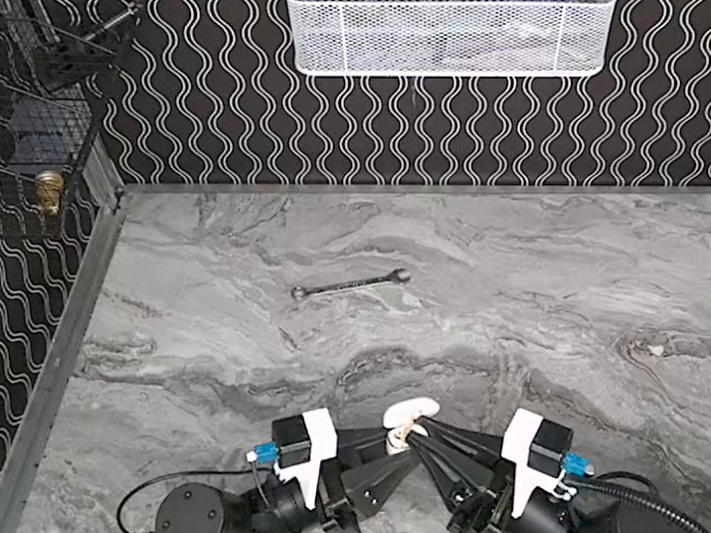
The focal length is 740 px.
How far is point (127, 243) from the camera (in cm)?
116.4
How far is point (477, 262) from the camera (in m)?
1.14
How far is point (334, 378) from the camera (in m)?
1.01
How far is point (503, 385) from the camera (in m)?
1.01
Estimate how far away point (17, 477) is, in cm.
97.1
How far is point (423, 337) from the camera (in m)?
1.05
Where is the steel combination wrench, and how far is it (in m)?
(394, 272), 1.122 m
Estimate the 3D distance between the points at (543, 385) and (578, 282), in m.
0.19
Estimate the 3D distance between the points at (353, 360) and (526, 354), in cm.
24.1
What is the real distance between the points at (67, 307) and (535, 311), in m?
0.71
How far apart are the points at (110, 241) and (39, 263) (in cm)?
13.6
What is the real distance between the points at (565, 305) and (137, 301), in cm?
62.8
